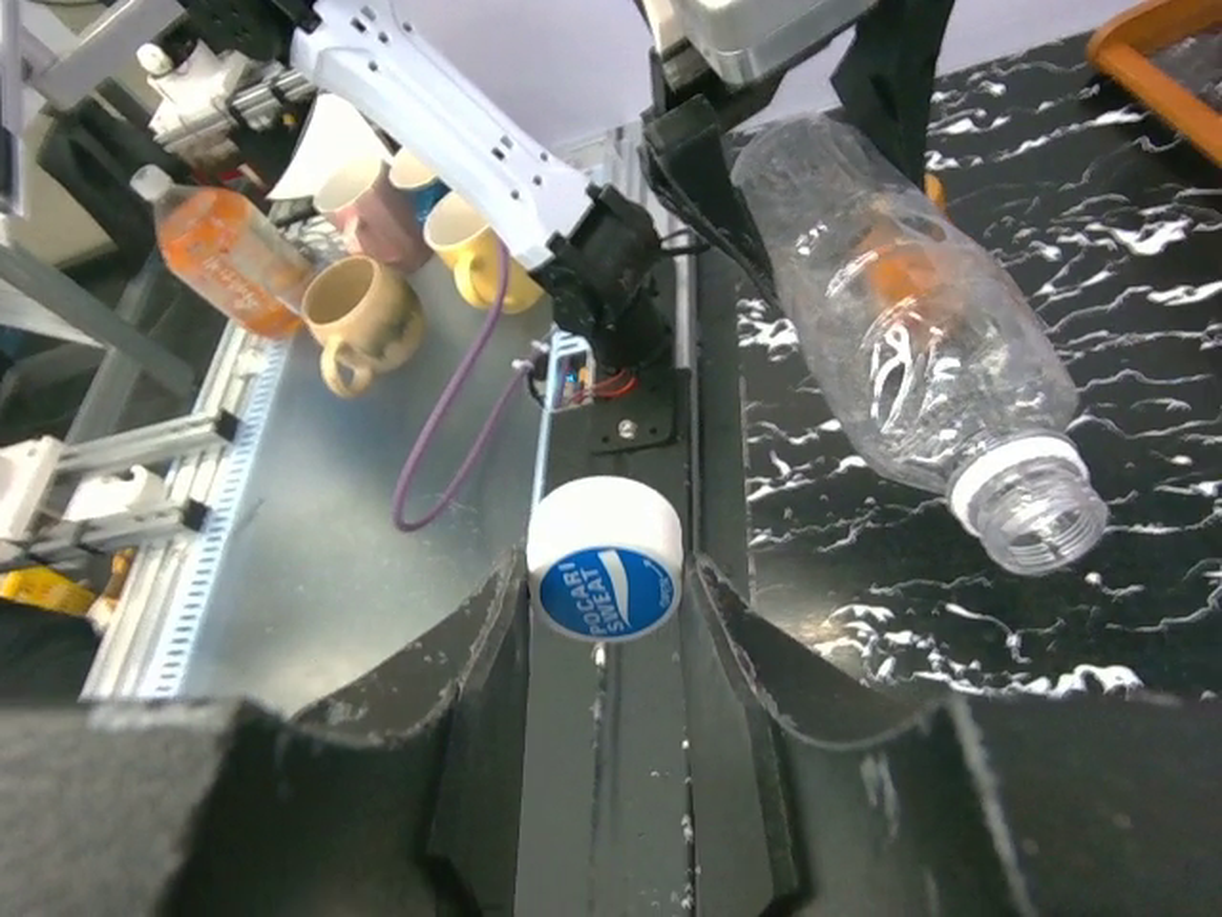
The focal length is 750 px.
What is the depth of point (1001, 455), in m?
0.18
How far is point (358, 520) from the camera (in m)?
0.66
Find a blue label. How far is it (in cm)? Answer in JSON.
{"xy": [604, 593], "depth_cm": 13.4}
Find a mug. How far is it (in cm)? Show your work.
Position in the image: (363, 314)
Opposite edges: (323, 270), (392, 370)
Apparent span = sqrt((392 - 323)**2 + (370 - 270)**2) = 121 px
True span ~ 11.7 cm
Distance from the camera = focal length * true span / apparent span = 750 * 11.7 / 121 = 72.5 cm
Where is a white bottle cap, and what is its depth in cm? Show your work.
Position in the image: (604, 535)
Opposite edges: (605, 476), (605, 639)
Apparent span = 639 - 476 = 163 px
True span ~ 3.0 cm
Distance from the camera = focal length * true span / apparent span = 750 * 3.0 / 163 = 13.8 cm
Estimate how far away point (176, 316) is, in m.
2.62
